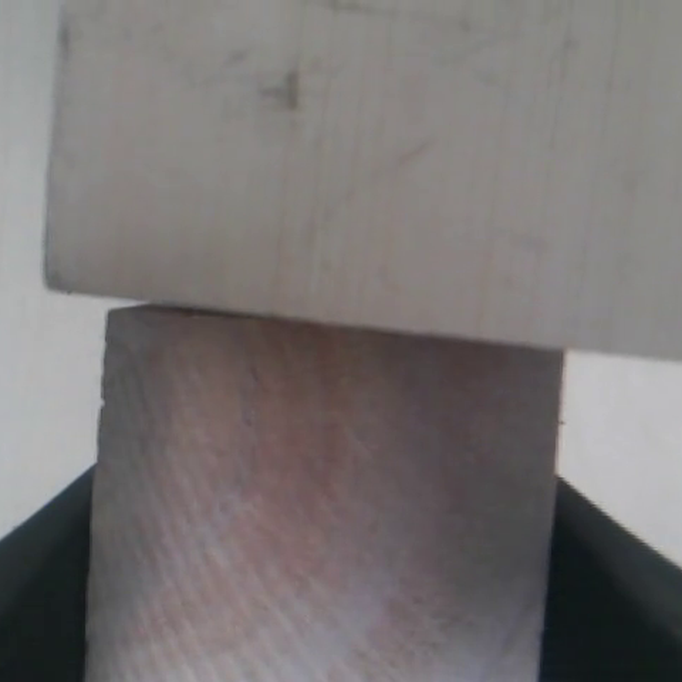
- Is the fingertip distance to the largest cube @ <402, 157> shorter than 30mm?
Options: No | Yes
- No
